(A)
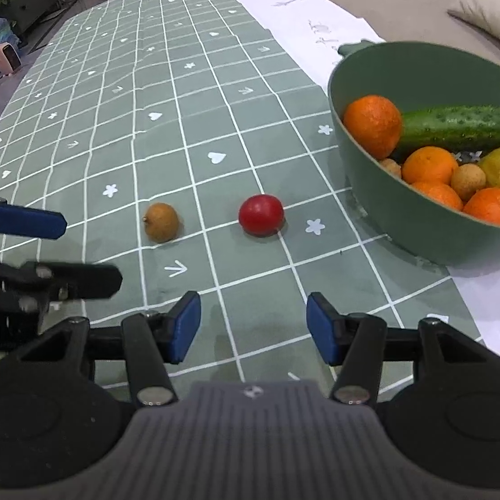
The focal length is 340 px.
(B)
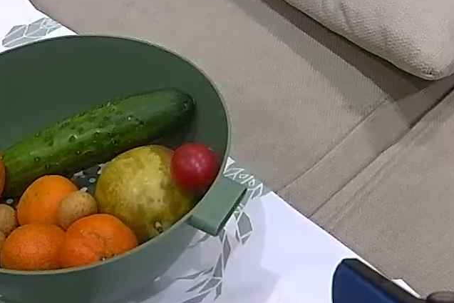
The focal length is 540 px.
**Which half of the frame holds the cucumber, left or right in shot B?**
left

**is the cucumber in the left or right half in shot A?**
right

